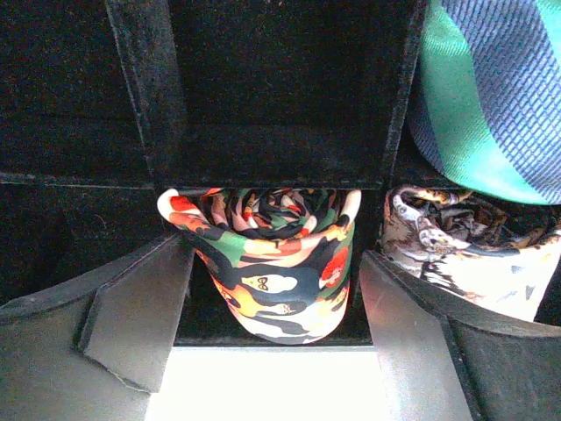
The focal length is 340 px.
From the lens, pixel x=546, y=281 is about 15.1 cm away.
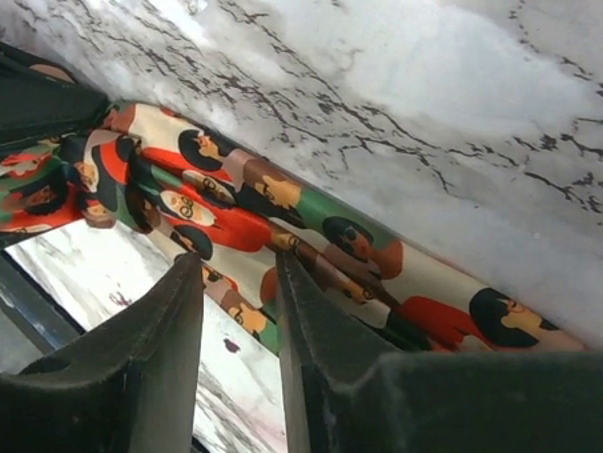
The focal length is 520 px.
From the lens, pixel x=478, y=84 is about 9.1 cm away.
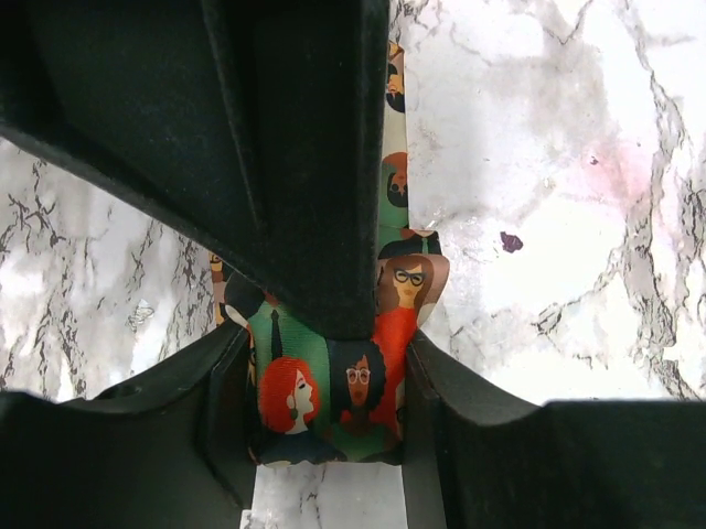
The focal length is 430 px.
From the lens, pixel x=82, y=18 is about 6.6 cm away.
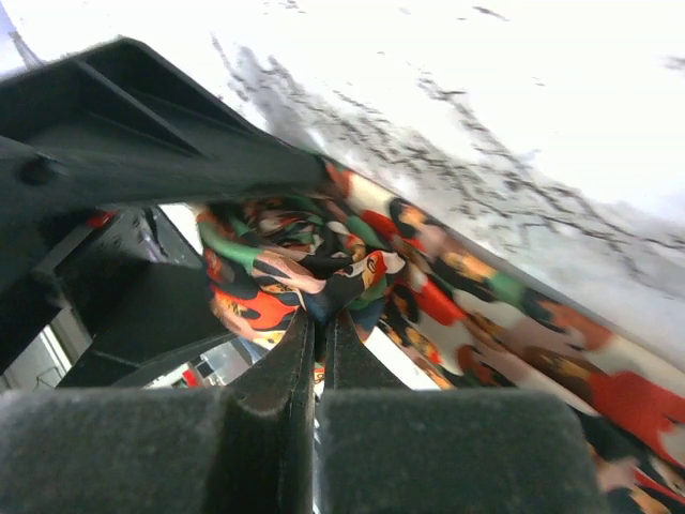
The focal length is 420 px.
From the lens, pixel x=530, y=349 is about 11.3 cm away.
